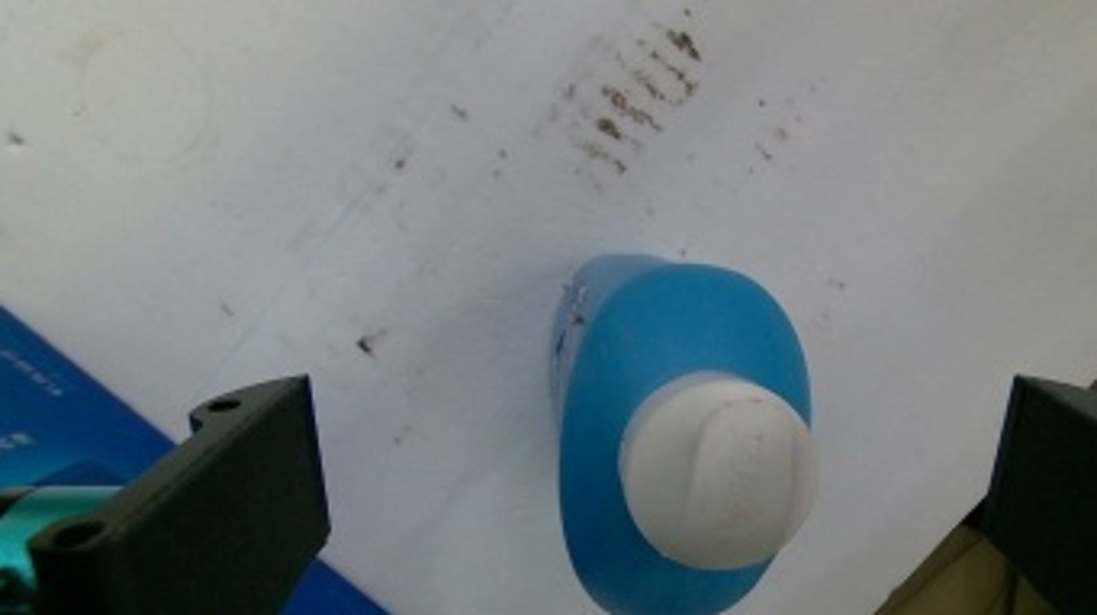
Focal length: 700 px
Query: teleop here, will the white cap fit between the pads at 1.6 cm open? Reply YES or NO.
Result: NO
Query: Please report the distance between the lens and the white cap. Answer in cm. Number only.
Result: 10.8
